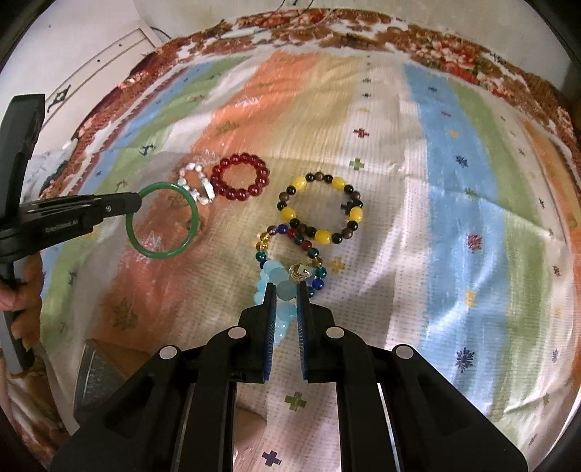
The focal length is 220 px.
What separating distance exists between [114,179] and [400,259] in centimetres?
42.6

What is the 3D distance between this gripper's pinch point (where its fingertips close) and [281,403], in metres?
0.089

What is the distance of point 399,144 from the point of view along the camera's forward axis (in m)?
0.229

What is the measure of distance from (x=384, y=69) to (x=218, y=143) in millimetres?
377

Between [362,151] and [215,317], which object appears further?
[362,151]

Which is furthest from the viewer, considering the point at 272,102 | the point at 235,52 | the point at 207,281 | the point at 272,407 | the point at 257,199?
the point at 235,52

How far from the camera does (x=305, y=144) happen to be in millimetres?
248

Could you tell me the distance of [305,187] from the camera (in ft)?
0.725

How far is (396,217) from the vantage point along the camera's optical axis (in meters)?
0.192

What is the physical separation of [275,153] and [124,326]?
0.860 feet

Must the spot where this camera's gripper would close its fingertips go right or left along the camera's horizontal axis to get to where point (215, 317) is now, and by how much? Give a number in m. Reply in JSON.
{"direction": "left", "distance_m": 0.064}

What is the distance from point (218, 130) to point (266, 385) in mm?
324

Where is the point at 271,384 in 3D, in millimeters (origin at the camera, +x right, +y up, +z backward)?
(-14, -112, -144)

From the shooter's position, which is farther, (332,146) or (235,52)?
(235,52)

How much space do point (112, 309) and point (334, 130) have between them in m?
0.342

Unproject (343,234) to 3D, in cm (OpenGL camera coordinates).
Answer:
(4.6, 0.3, -18.8)

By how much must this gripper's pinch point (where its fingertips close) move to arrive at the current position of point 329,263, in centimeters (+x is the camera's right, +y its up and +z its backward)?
(3.3, 1.5, -5.6)

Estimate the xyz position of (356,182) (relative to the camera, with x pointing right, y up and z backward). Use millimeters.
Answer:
(67, 57, -215)

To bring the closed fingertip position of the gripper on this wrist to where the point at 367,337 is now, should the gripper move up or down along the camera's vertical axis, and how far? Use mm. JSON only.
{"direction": "down", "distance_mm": 39}

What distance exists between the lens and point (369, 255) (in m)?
0.183

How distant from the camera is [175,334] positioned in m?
0.171

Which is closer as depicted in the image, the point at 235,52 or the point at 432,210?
the point at 432,210

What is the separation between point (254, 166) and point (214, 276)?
13.3 centimetres

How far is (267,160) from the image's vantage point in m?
0.248

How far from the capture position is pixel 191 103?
35.8cm

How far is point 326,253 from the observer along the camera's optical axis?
0.622 feet

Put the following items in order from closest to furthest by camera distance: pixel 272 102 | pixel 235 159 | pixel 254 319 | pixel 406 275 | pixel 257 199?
1. pixel 254 319
2. pixel 406 275
3. pixel 257 199
4. pixel 235 159
5. pixel 272 102
